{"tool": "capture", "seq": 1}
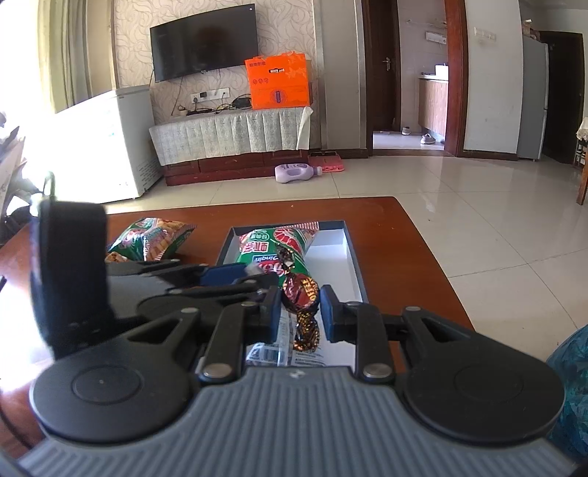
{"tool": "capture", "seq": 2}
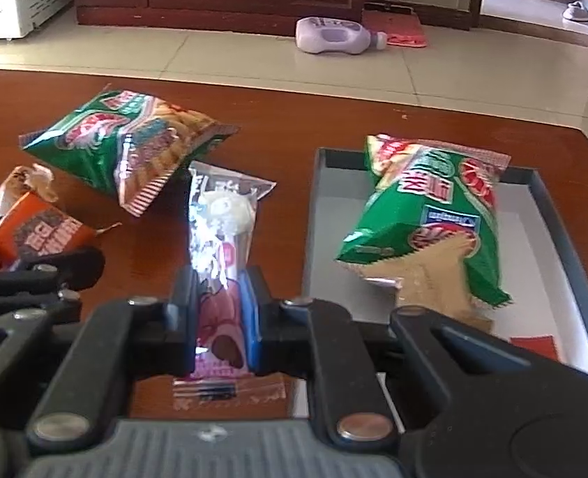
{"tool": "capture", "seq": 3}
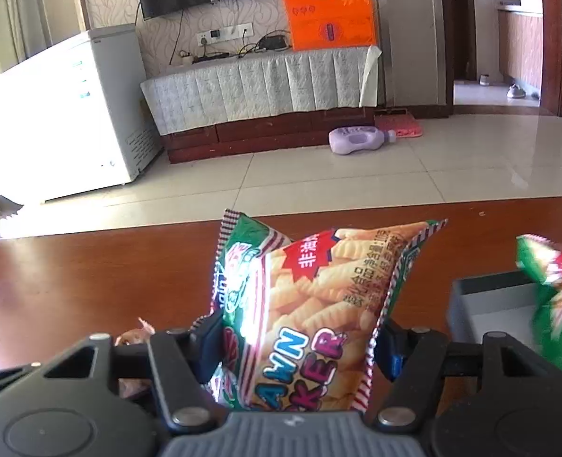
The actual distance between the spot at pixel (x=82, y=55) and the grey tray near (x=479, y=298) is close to 1.833 m.
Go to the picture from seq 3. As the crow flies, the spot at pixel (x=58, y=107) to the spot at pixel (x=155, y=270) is 1.710 m.
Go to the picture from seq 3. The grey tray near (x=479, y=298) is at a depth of 0.225 m.
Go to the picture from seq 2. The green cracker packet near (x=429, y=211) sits 0.286 m from the camera.
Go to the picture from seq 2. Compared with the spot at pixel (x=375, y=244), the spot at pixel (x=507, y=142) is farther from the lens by 0.192 m.
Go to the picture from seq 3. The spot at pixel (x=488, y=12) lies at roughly 2.477 m from the camera.
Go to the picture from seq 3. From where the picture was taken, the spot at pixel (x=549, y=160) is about 1.346 m away.
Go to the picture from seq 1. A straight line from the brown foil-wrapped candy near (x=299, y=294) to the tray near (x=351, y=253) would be 0.214 m long.
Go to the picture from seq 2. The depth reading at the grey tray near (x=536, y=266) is 0.345 m.
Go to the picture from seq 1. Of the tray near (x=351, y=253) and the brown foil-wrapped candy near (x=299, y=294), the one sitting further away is the tray.
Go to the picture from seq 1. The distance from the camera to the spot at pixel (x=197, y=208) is 0.571 m.
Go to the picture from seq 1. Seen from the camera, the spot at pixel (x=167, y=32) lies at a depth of 1.667 m.
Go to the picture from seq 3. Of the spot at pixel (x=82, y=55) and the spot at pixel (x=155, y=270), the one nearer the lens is the spot at pixel (x=155, y=270).
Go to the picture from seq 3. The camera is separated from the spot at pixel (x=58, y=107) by 1.509 m.
